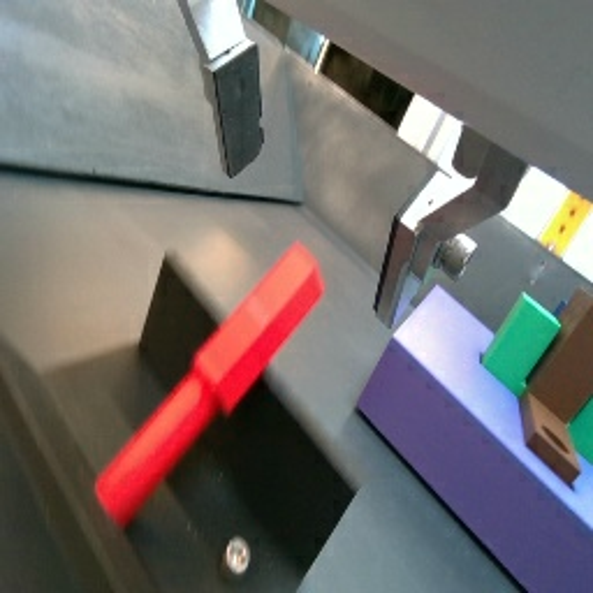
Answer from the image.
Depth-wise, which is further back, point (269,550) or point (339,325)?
Point (339,325)
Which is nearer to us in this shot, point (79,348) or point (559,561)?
Point (79,348)
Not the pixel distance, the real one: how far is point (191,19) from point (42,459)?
4.9 inches
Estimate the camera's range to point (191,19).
5.5 inches
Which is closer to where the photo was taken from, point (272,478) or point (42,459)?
Point (42,459)
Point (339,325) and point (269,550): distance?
8.8 inches
